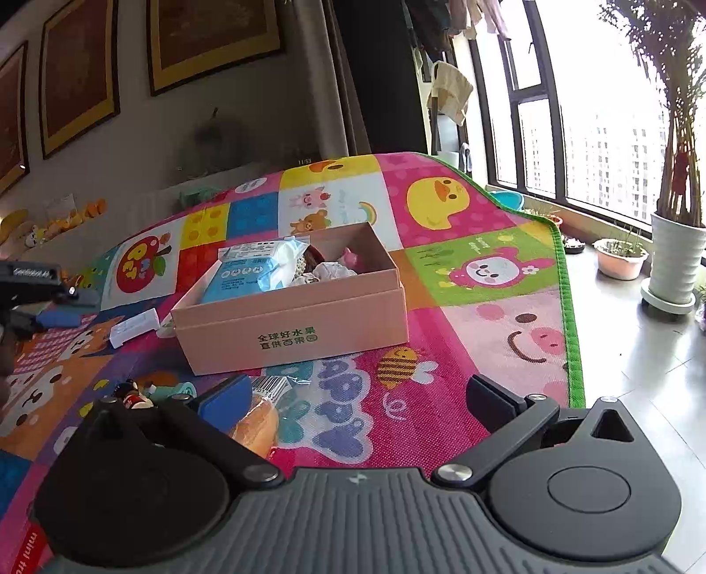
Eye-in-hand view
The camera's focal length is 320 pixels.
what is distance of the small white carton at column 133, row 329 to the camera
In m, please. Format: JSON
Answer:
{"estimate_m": 0.356}
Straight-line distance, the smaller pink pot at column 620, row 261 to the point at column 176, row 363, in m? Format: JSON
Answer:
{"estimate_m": 1.879}
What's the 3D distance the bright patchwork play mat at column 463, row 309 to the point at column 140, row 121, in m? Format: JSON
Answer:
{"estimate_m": 1.708}
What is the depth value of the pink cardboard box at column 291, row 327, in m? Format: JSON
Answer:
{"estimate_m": 0.258}
